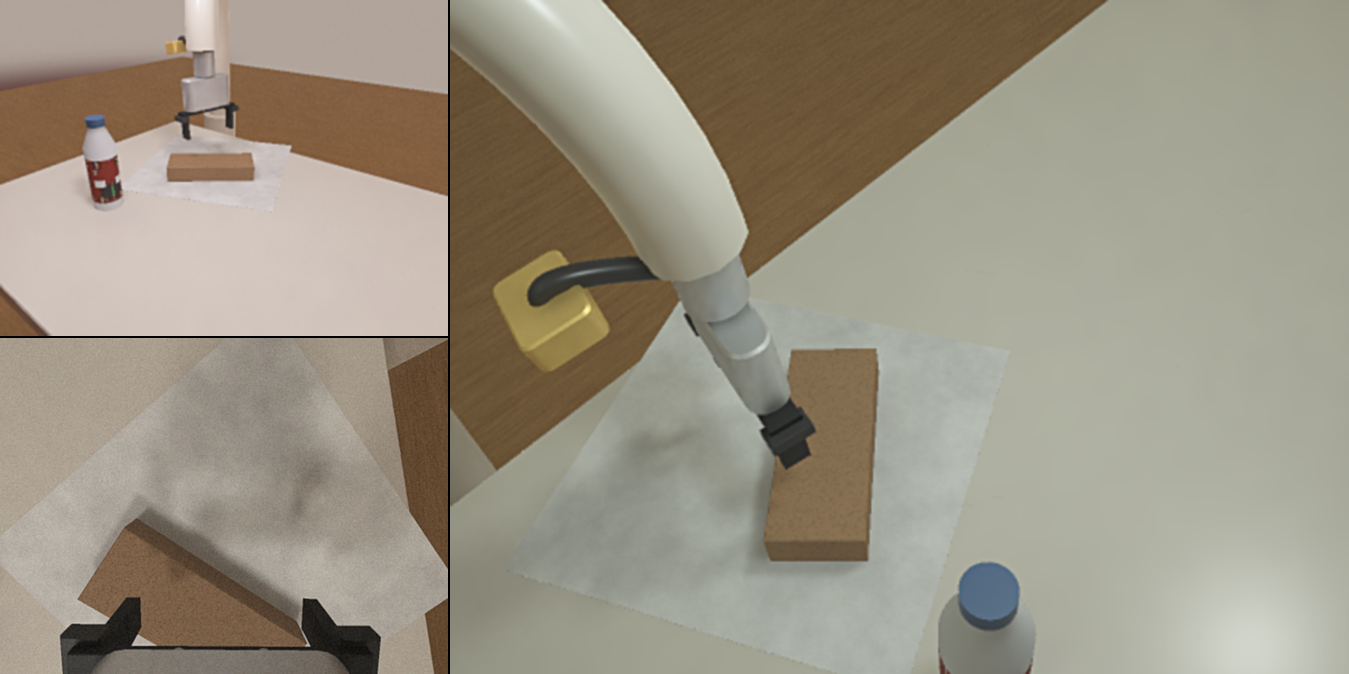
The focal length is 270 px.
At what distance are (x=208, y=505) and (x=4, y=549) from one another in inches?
6.96

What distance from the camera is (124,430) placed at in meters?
0.211

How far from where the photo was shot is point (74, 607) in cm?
23.7

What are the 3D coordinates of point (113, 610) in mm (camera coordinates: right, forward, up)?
(-85, 204, -81)

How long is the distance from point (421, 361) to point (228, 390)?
43.43 inches

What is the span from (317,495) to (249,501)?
0.058 metres

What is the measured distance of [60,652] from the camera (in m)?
0.245

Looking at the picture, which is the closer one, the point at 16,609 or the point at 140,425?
the point at 140,425

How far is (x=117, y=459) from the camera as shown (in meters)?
0.215

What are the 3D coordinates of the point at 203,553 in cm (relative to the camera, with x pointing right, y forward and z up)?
(-1.8, 23.0, -4.1)

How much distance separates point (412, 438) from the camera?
3.267ft

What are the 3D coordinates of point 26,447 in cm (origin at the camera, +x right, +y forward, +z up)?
(-15.5, 21.2, 4.7)

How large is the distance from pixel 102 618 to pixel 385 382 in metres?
0.308

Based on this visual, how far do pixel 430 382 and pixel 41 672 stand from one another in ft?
4.291

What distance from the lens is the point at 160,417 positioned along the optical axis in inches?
8.25

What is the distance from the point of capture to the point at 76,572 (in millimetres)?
231

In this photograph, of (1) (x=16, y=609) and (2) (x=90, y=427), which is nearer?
(2) (x=90, y=427)

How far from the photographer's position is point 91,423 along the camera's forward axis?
21.0 cm

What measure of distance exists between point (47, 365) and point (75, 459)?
2.76 inches

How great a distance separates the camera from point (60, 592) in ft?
0.768
